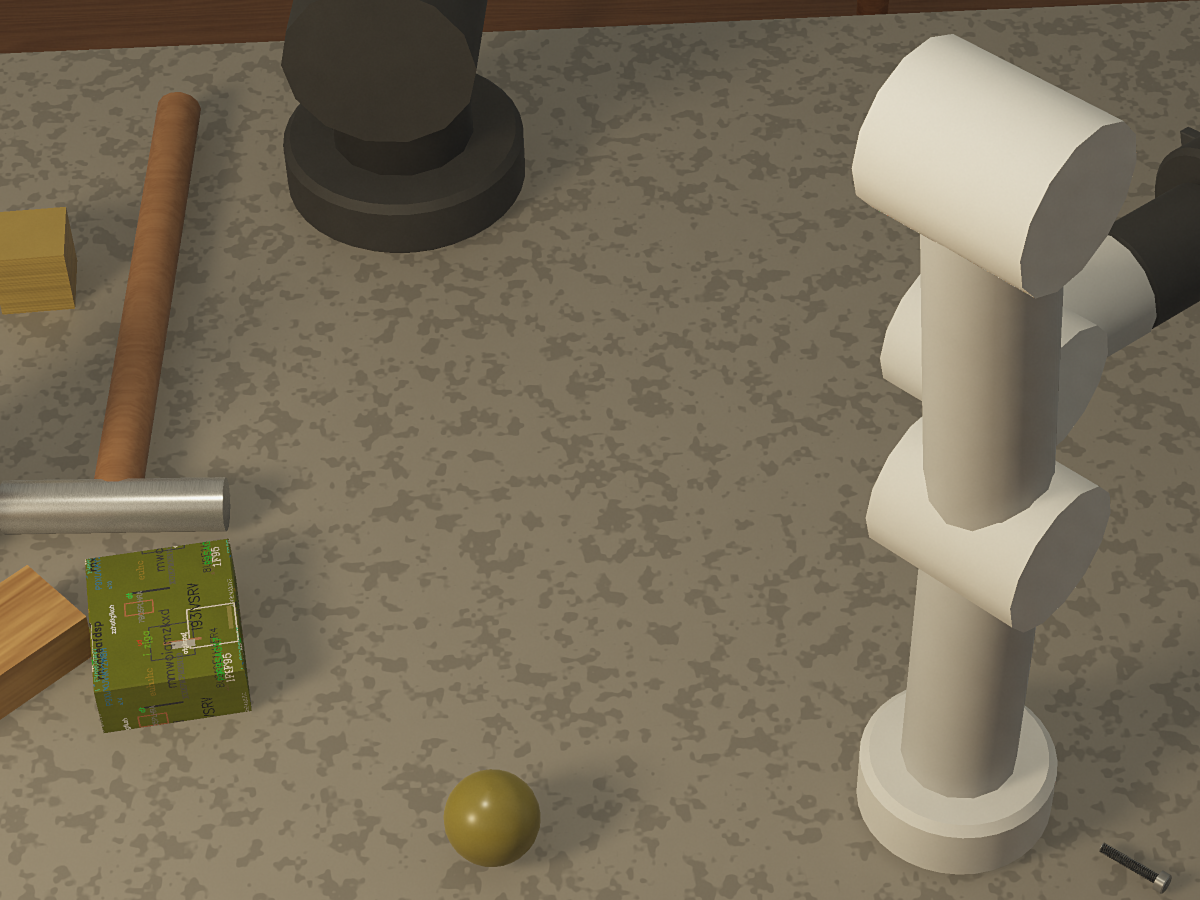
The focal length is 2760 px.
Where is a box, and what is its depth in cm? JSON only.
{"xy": [166, 636], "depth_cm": 128.2}
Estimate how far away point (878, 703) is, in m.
1.29
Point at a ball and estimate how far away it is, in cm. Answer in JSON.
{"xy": [492, 818], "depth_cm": 119.9}
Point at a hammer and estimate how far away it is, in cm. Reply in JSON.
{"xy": [135, 378], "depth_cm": 141.0}
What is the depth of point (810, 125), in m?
1.58
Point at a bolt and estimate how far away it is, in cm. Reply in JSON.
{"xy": [1138, 868], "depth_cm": 121.3}
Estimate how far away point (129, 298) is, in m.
1.46
